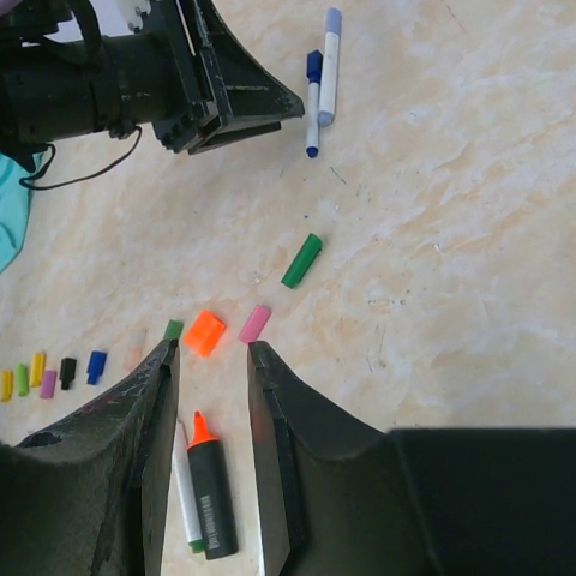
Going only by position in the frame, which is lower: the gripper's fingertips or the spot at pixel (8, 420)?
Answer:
The spot at pixel (8, 420).
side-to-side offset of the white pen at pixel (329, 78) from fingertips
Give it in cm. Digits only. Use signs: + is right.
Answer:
+9.0
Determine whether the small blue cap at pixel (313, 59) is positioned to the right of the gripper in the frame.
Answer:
Yes.
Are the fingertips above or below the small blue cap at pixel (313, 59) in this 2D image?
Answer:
Below.
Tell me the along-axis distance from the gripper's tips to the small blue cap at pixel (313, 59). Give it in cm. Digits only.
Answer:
33.2
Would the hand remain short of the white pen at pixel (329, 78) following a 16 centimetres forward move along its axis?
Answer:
Yes.
